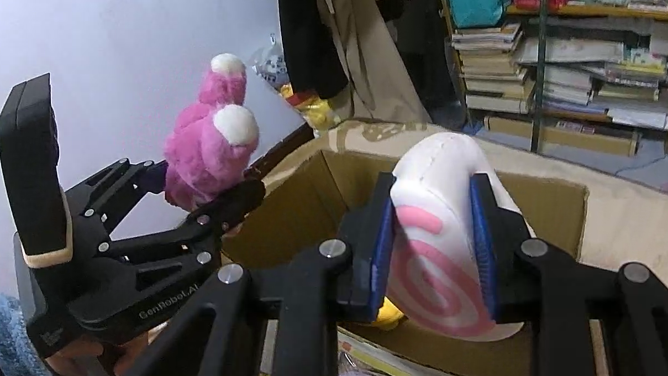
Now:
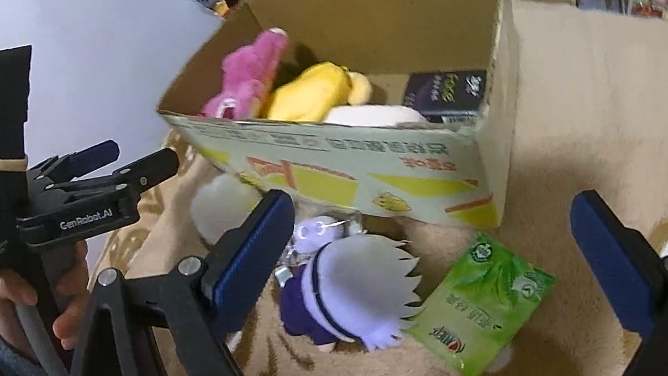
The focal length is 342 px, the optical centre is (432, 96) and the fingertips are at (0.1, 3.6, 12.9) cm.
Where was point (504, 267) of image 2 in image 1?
out of view
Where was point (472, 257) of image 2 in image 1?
out of view
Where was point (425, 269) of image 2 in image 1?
out of view
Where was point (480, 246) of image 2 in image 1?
out of view
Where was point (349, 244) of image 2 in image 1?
out of view
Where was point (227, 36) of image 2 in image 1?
[296, 184]
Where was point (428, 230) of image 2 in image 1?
out of view
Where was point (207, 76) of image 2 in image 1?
[271, 230]
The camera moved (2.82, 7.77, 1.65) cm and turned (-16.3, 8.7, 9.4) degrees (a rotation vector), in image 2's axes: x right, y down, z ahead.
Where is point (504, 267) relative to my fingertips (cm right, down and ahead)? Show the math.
Same point in image 1: out of view, so can't triangulate
Depth ~ 16.7 cm
Right of the camera ~ 3.9 cm
Down from the camera ~ 9.3 cm
From the fingertips = (right, down, depth) - fingertips = (3.9, 9.3, 16.7) - (0.1, 3.6, 12.9) = (3.8, 5.7, 3.8) cm
Between the fingers? no
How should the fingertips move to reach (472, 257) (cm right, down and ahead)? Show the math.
Same point in image 1: out of view, so can't triangulate
Depth ~ 17.5 cm
Right of the camera ~ 2.2 cm
Down from the camera ~ 9.0 cm
From the fingertips = (right, down, depth) - fingertips = (2.2, 9.0, 17.5) - (0.1, 3.6, 12.9) = (2.1, 5.4, 4.6) cm
Between the fingers? no
